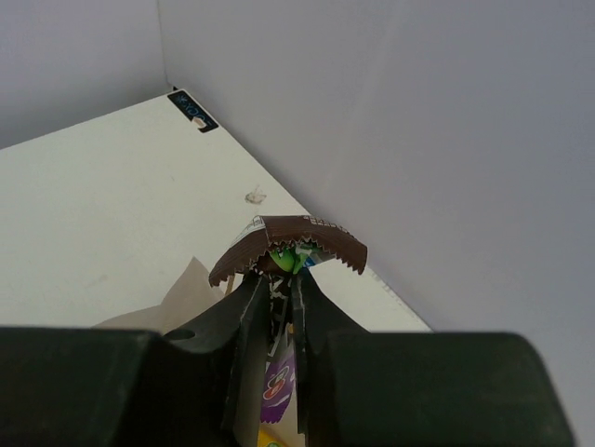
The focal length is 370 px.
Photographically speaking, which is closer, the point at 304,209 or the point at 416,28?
the point at 416,28

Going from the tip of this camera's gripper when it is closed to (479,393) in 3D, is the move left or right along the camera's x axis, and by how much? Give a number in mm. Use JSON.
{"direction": "right", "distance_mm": 21}

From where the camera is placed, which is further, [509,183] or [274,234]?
[509,183]

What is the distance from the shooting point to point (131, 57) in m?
0.595

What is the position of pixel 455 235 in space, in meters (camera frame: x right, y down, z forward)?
(0.171, 0.007, 0.394)

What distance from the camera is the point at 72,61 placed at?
536 mm

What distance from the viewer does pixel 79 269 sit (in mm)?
435

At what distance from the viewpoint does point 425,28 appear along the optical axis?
0.312 meters

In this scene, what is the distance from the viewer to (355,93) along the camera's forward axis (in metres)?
0.400

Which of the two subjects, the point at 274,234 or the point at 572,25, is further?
the point at 572,25

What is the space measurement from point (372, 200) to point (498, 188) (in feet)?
0.520

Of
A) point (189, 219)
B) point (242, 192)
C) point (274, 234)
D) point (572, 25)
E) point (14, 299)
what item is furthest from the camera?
point (242, 192)

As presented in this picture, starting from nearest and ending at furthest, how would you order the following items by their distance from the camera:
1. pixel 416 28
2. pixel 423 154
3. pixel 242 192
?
pixel 416 28 < pixel 423 154 < pixel 242 192

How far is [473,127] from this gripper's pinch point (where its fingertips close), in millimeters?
261

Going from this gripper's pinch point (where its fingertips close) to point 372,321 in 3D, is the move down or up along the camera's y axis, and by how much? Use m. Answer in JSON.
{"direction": "down", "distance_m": 0.104}

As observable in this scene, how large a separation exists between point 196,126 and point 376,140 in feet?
1.095

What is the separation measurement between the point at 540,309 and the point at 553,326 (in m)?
0.020

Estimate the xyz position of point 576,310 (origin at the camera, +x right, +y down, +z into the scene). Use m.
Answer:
(0.257, 0.075, 0.331)

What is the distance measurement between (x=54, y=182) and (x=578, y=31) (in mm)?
585

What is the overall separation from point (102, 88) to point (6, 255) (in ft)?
1.036

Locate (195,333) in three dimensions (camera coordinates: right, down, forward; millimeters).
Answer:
(-21, 22, 76)

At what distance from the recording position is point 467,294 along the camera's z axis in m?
0.419

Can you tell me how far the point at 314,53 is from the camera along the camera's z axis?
414 millimetres

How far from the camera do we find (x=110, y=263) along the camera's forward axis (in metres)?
0.447

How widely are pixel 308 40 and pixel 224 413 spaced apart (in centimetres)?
42.7

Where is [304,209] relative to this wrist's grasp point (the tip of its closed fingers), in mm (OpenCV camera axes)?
(16, -47, 409)

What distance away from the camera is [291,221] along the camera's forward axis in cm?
12.8
